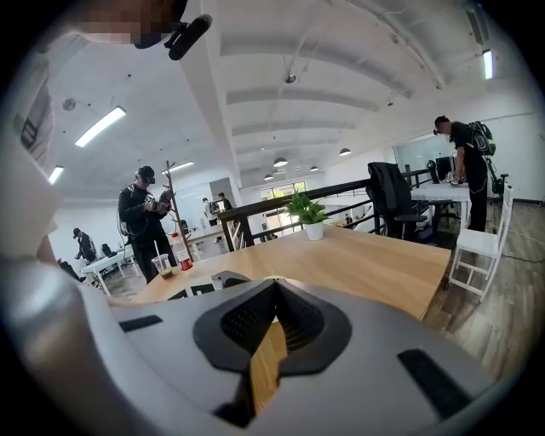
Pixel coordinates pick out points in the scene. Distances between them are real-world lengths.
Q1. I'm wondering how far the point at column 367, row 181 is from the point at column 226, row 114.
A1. 3.87 meters

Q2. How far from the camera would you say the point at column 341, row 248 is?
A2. 0.52 meters

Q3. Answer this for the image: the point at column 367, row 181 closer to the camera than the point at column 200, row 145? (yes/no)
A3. yes

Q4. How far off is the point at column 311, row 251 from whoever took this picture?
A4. 0.57 meters

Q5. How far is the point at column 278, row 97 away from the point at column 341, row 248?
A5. 3.98 meters

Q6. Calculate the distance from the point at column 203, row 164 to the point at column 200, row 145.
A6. 0.94 meters

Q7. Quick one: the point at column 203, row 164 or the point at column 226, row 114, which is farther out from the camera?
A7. the point at column 203, row 164

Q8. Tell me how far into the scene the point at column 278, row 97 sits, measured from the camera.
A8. 2.71 meters

